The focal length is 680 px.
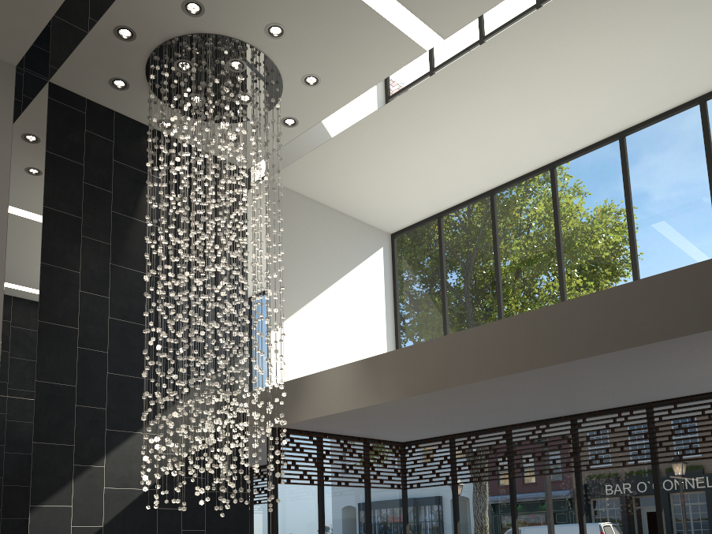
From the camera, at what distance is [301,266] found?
893cm

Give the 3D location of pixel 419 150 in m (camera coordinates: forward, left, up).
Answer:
(8.48, -0.75, 1.31)

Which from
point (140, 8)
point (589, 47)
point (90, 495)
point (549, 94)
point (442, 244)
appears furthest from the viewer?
point (442, 244)

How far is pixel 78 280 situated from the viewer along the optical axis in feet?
22.0

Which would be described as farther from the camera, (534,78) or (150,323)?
(534,78)

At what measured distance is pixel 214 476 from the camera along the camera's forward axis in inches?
276

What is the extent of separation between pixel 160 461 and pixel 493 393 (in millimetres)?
3387

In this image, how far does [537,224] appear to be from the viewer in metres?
8.71

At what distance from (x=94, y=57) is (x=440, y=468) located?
5.91 meters

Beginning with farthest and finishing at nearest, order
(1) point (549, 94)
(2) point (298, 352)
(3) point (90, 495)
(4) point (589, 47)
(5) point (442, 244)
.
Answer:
(5) point (442, 244), (2) point (298, 352), (1) point (549, 94), (4) point (589, 47), (3) point (90, 495)

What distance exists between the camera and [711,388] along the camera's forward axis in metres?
6.41

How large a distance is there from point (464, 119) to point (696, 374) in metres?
3.71

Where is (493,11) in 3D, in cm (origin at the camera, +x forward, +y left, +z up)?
(655, -120, 214)

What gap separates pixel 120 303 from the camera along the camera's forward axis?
694cm

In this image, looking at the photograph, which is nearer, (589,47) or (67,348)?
(67,348)

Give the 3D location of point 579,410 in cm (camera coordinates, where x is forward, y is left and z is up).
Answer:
(730, -246, -154)

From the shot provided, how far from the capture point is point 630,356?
17.1ft

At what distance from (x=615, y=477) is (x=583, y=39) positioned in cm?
432

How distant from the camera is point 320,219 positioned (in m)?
9.45

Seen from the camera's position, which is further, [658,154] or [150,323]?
[658,154]

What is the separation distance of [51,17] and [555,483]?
22.0ft

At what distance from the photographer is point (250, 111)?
7720 mm

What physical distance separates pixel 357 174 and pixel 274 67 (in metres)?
2.11
